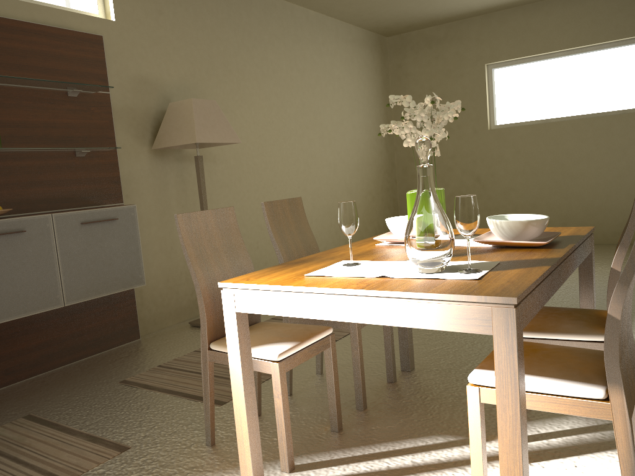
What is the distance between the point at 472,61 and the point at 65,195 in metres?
5.53

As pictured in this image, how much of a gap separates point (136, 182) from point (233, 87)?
1.48 m

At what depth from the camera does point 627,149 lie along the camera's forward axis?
640cm

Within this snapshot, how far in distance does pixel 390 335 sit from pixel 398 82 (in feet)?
18.7

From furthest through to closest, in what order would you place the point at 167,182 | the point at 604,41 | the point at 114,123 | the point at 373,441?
the point at 604,41
the point at 167,182
the point at 114,123
the point at 373,441

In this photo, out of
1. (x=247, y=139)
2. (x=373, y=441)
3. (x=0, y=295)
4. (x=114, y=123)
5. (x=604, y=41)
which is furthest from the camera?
(x=604, y=41)

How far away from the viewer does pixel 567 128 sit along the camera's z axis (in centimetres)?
672

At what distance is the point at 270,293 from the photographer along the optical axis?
178 cm

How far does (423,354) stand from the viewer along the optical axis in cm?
332

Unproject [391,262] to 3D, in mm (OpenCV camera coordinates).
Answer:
(267, 88, 1984)

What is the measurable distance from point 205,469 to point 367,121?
5810mm

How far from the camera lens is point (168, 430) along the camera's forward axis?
8.47 feet

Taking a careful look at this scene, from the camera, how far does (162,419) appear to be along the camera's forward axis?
2.71 m

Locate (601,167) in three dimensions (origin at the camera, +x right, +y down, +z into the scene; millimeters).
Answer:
(3399, -841, 6575)

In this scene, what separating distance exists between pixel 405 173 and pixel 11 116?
18.3 feet

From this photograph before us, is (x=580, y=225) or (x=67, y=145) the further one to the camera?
(x=580, y=225)

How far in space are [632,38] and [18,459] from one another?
278 inches

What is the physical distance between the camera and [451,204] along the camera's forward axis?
25.1 ft

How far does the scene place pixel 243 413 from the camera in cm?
193

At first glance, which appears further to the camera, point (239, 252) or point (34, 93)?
point (34, 93)

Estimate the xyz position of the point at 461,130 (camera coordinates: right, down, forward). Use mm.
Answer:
(1950, -1455, 7436)

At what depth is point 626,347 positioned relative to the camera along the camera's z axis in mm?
1626
